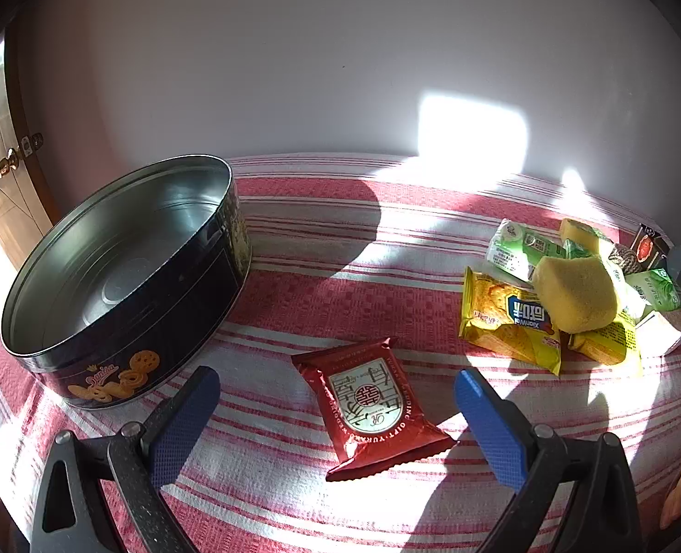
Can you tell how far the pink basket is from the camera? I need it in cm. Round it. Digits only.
not in view
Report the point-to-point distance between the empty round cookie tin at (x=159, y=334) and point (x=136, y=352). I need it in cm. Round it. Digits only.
2
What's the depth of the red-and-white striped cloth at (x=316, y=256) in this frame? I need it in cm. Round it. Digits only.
23
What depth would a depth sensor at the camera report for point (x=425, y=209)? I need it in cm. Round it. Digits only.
28
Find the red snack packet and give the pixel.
(x=371, y=408)
